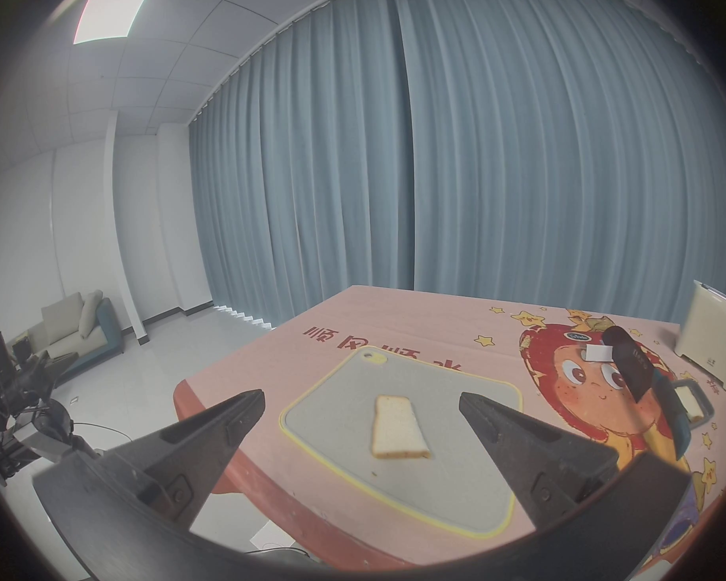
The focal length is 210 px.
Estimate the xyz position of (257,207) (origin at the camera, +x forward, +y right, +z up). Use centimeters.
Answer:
(161.1, -92.1, 73.0)

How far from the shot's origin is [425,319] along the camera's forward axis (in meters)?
0.442

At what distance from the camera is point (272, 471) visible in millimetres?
150

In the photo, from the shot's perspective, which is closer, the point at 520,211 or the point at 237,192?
the point at 520,211

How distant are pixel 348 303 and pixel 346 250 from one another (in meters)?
0.799

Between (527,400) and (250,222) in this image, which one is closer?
(527,400)

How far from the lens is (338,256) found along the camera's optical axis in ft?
4.531

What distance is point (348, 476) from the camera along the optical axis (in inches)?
5.82

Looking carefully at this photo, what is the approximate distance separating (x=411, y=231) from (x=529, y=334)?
83.3 cm

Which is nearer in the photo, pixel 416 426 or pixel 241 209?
pixel 416 426

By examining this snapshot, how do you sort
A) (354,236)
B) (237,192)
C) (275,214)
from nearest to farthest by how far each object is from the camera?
(354,236), (275,214), (237,192)

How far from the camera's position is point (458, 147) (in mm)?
795

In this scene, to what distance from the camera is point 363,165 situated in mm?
1043

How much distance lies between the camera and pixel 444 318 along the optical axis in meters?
0.440

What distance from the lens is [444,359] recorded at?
1.005 feet

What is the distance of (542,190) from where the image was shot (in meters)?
0.687

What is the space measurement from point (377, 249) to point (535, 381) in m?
1.040

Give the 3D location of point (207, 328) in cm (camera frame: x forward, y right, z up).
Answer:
(214.3, -191.9, -46.6)

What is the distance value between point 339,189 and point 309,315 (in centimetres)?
96.2

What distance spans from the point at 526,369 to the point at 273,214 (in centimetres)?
178.5

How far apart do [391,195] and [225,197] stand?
188.6cm

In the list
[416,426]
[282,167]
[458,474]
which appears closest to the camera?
[458,474]

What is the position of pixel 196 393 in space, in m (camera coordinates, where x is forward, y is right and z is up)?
(0.244, -0.260, -0.159)
